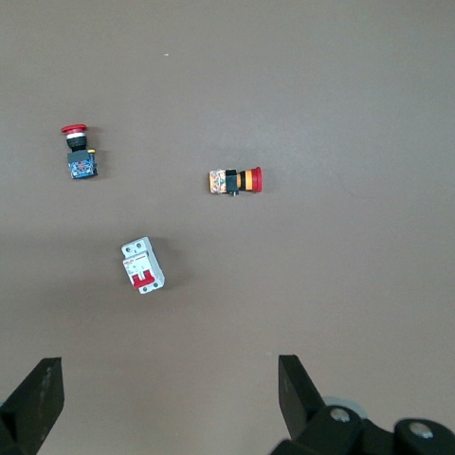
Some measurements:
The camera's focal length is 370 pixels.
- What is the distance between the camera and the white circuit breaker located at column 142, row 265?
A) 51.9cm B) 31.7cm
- A
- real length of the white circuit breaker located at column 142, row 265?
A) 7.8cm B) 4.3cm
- A
